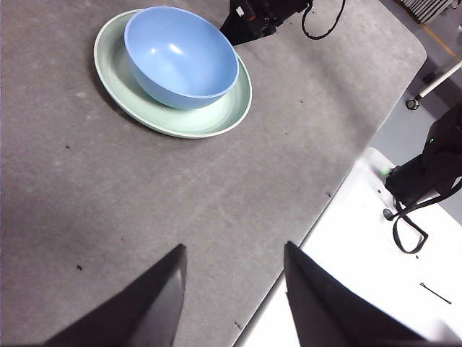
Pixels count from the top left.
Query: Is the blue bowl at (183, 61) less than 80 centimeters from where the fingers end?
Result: yes
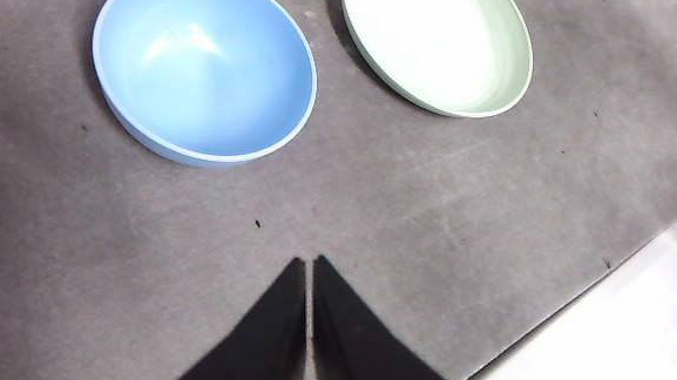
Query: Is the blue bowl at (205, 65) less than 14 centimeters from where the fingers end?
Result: no
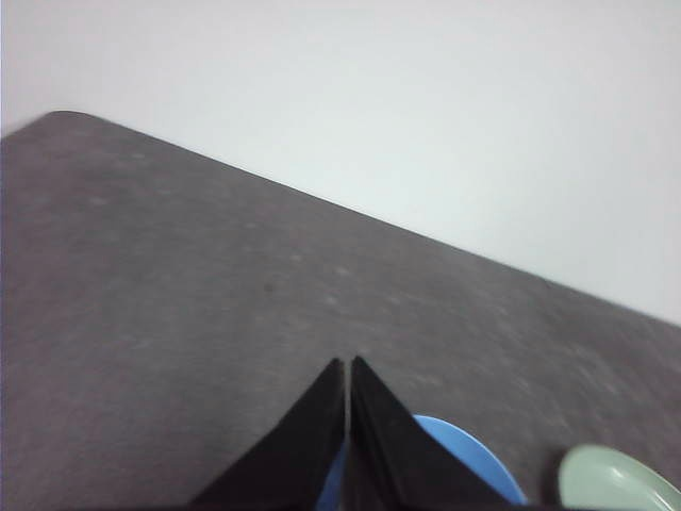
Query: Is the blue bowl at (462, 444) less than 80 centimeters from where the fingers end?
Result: yes
